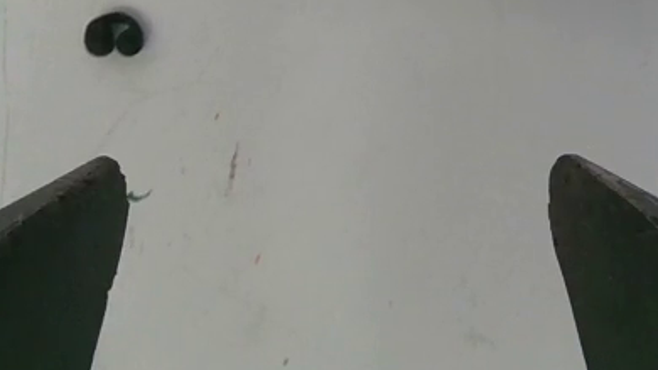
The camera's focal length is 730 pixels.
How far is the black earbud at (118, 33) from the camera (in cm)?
34.6
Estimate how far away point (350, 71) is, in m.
0.319
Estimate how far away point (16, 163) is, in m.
0.340
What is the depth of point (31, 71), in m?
0.347
